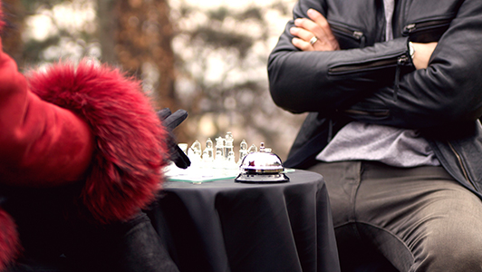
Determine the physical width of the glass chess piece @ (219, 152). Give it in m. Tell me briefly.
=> 0.017 meters
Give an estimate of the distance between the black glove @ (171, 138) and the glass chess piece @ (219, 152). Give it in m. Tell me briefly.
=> Close to 0.224 meters.
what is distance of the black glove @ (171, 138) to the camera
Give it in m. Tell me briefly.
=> It's about 0.942 meters away.
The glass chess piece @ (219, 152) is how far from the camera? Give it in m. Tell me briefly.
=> It's about 1.155 meters away.
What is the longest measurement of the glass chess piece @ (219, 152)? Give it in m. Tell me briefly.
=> 0.054 meters, roughly.
